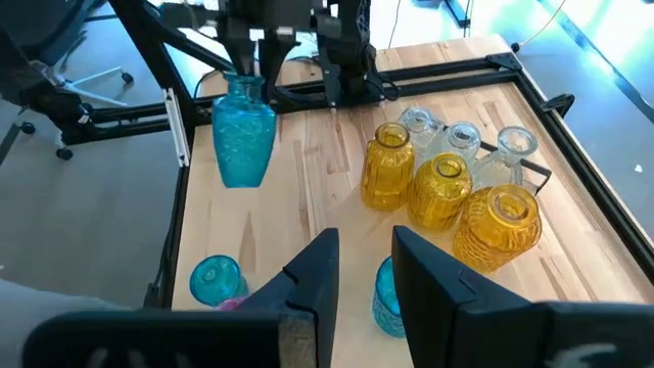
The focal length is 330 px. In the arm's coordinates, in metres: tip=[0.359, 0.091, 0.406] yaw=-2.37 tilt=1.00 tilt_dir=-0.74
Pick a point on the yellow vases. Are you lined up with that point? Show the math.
Yellow vases: pixel (439, 189)
Where the gripper would land if lowered vertically: below the picture
Gap right in the picture ≈ 0.081 m
Gap up in the picture ≈ 0.150 m
Picture right, in the arm's axes = (cos(yaw), sin(yaw)) = (cos(-2.37), sin(-2.37)) = (-0.717, -0.697)
Picture up, in the arm's axes = (-sin(yaw), cos(yaw)) = (0.697, -0.717)
Move = gap right × picture right + gap up × picture up = 0.081 × (-0.717, -0.697) + 0.150 × (0.697, -0.717) = (0.046, -0.164) m
New position = tip + move = (0.359, 0.091) + (0.046, -0.164) = (0.405, -0.073) m
Length of the move = √(0.046² + (-0.164)²) = 0.170 m
Lined up (within 0.02 m)? 0.170 ≥ 0.02, so no
